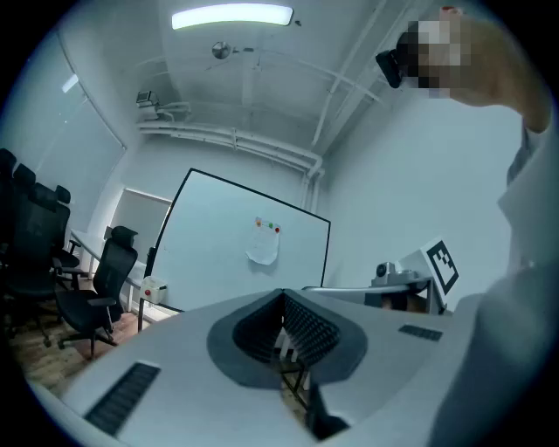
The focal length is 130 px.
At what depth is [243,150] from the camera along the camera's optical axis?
2.057 metres

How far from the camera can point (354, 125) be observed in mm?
1698

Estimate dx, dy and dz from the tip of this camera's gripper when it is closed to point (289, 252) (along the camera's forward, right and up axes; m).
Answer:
(0.811, 0.055, -0.154)

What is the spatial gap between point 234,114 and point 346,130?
1.986 metres

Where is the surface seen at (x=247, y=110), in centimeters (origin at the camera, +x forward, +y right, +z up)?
(183.4, -57.2, 196.7)

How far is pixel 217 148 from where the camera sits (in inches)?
77.17

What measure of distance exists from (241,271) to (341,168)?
1.995 m

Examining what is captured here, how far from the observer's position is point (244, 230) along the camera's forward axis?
830 mm

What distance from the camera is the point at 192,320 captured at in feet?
0.200

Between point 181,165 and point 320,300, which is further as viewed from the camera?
point 181,165

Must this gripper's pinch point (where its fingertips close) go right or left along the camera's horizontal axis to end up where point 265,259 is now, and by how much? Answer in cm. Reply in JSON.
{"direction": "left", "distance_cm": 10.3}

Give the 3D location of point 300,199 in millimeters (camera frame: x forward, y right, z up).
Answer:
(2061, 308, 385)

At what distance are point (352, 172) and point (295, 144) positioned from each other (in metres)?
1.242

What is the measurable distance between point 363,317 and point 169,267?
89.8cm

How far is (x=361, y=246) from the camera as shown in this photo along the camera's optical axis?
1189 mm

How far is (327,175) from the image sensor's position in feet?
7.258

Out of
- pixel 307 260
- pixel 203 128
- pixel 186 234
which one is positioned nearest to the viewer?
pixel 186 234

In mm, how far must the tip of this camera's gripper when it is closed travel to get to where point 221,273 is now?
752

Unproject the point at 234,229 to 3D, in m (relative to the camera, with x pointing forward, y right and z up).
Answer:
(0.806, -0.291, -0.035)

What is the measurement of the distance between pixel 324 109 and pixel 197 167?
2107mm

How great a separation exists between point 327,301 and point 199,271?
0.811 metres

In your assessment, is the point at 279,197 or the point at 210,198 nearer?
the point at 210,198

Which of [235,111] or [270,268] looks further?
[235,111]

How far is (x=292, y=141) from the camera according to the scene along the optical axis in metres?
2.224

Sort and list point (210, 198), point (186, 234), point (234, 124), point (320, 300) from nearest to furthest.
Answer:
1. point (320, 300)
2. point (186, 234)
3. point (210, 198)
4. point (234, 124)

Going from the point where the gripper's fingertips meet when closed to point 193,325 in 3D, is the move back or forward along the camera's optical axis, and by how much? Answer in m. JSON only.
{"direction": "back", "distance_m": 0.052}

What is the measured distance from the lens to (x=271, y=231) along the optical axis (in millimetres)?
899
